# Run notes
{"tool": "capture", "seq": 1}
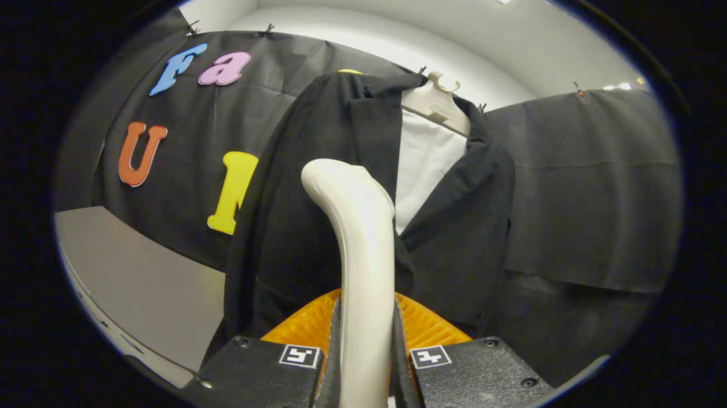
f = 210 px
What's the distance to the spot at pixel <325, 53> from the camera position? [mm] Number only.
658
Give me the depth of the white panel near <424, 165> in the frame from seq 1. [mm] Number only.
272
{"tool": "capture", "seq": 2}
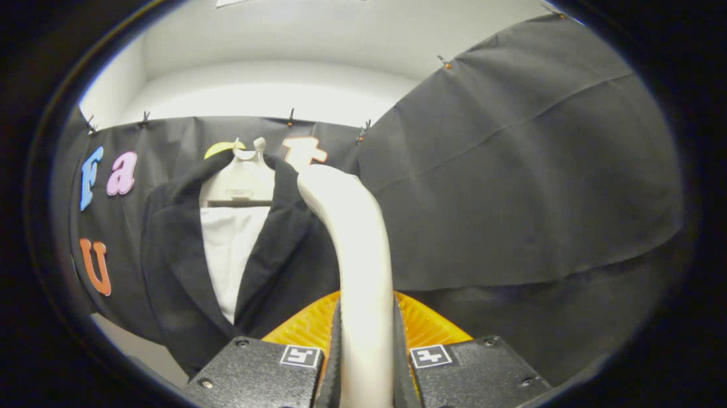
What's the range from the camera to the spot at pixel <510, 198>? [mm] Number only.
351
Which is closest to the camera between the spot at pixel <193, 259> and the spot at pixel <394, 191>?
spot at pixel <193, 259>
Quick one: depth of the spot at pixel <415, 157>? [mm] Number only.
606
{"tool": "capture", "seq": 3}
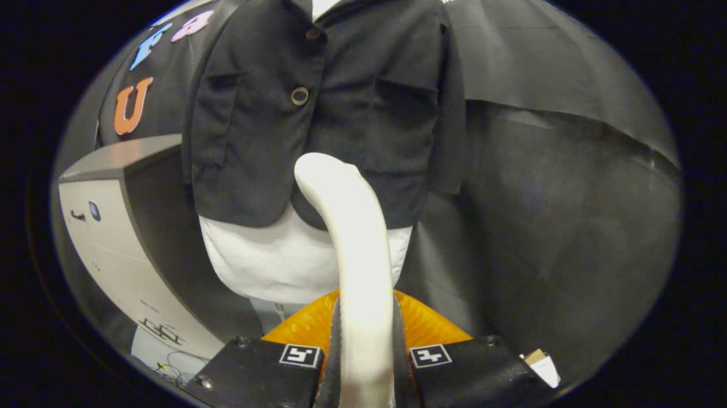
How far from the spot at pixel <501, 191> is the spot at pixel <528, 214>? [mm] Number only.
90
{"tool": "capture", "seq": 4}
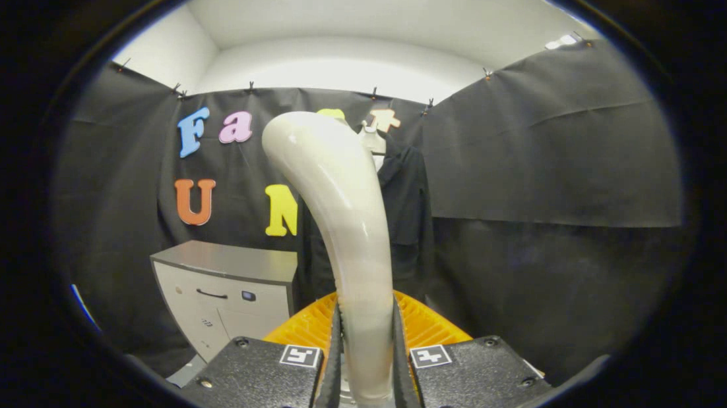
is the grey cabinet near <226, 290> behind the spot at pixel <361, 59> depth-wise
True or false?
false
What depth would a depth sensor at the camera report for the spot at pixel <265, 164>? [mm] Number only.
871
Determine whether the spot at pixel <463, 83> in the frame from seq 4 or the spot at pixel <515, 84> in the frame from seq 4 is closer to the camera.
spot at pixel <515, 84> in the frame from seq 4
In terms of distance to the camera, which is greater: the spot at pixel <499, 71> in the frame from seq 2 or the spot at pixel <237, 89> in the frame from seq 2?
spot at pixel <237, 89> in the frame from seq 2
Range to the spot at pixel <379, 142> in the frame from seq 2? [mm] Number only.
779
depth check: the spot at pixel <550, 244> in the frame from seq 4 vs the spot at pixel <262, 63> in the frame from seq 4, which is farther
spot at pixel <262, 63> in the frame from seq 4
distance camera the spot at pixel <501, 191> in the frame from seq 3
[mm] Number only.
402
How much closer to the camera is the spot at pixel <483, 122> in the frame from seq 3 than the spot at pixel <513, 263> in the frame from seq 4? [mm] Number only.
98
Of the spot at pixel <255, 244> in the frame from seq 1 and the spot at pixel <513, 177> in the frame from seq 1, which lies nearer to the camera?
spot at pixel <255, 244> in the frame from seq 1
